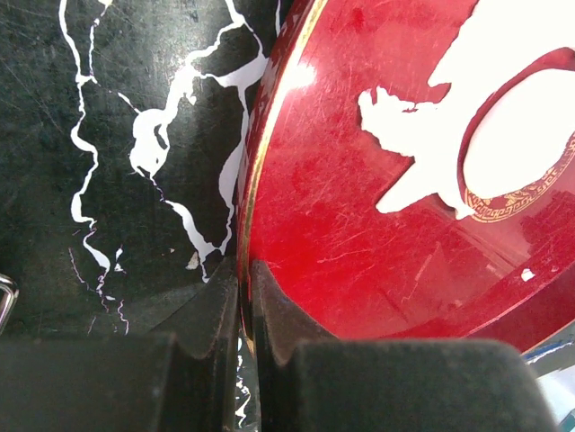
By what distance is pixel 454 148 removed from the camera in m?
0.16

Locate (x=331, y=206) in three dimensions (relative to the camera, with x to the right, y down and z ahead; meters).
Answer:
(0.017, -0.004, 0.151)

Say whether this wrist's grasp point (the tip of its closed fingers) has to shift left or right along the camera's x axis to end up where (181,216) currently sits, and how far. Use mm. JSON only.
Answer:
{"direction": "left", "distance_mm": 19}

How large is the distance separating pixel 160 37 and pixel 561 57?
0.499 feet

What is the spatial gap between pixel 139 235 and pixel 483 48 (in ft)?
0.44

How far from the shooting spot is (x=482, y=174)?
0.591 feet

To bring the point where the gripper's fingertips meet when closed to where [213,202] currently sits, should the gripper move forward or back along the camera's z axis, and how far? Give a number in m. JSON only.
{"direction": "back", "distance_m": 0.018}

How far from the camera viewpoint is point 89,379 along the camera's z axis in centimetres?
3.0

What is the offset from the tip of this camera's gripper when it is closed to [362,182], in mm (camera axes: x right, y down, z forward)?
(45, -32, 3)

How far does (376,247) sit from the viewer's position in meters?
0.18

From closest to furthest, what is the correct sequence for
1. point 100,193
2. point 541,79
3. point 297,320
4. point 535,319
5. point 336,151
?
1. point 297,320
2. point 100,193
3. point 336,151
4. point 541,79
5. point 535,319

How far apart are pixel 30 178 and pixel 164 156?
0.04 metres

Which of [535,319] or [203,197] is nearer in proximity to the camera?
[203,197]

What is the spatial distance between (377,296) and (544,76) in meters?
0.12

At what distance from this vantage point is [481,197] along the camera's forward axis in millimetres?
190

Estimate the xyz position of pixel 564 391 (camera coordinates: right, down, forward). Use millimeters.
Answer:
(349, 221, 518)

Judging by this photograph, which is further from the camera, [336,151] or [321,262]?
[321,262]

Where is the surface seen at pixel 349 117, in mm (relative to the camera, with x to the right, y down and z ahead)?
(21, -33, 133)

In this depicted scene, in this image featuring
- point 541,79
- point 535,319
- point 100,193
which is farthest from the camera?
point 535,319

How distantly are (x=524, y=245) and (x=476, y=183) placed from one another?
7.8 centimetres

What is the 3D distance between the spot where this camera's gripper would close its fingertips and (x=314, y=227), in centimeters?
3.1

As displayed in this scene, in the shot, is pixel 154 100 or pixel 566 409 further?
pixel 566 409

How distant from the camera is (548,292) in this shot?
26.8 cm

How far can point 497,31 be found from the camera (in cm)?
13.9

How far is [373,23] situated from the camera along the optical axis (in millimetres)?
118

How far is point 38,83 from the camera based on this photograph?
3.49 inches
